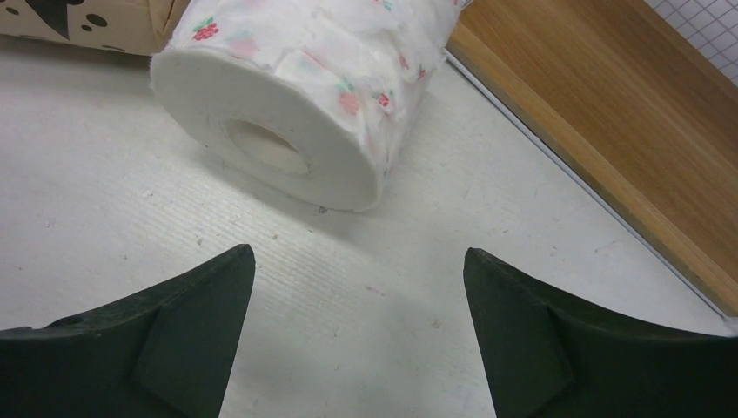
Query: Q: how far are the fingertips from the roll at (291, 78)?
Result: 69 mm.
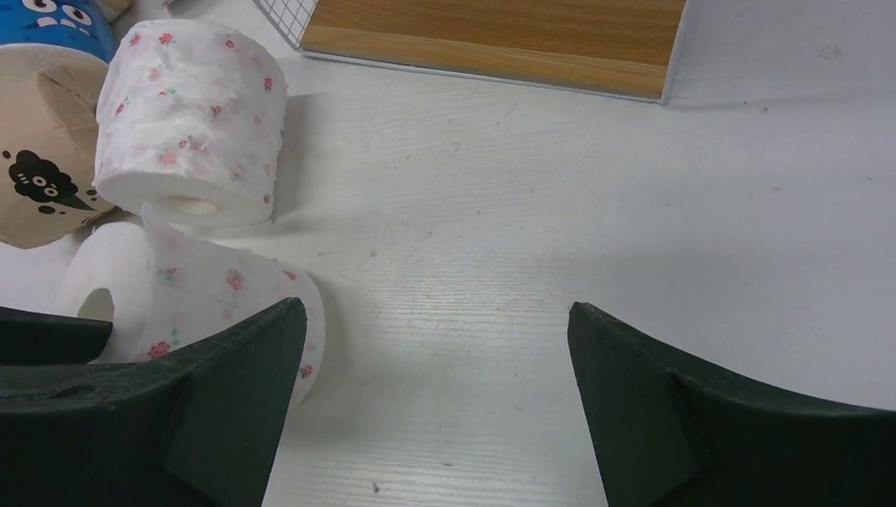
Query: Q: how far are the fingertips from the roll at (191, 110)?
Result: 237 mm.
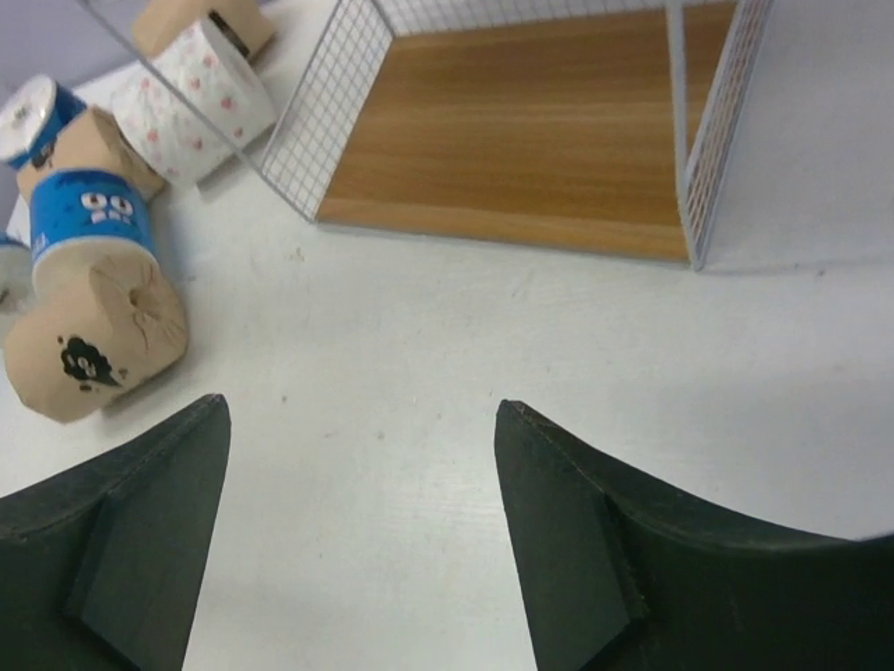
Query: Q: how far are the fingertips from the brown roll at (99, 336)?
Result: 383 mm.
